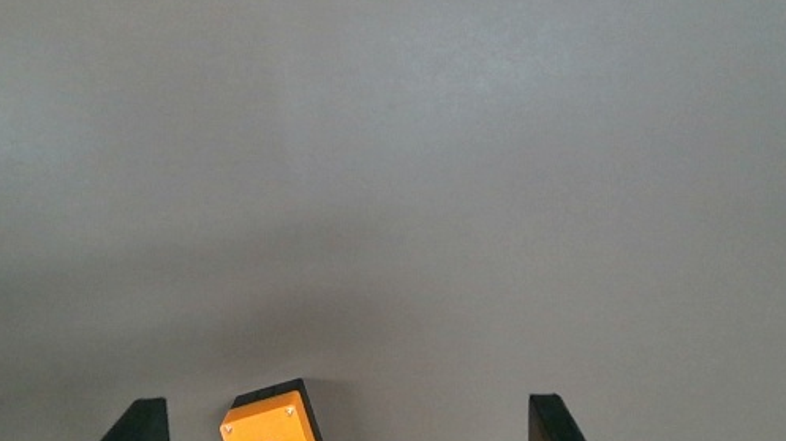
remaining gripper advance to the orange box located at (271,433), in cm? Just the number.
36.9

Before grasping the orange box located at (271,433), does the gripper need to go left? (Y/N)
Y

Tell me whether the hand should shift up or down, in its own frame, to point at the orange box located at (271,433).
down

